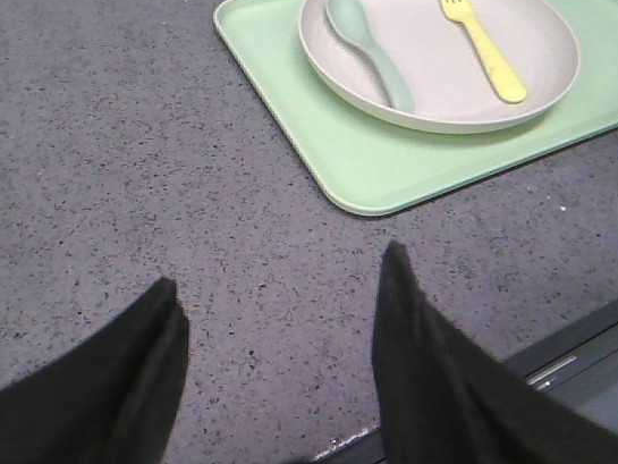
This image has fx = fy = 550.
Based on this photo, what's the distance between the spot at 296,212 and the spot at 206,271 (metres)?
0.071 m
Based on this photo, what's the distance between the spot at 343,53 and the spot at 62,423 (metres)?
0.428 m
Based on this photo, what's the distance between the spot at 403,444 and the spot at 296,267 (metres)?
0.238 m
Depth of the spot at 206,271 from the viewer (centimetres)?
33.4 cm
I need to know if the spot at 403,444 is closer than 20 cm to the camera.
Yep
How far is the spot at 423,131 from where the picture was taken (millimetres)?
412 mm
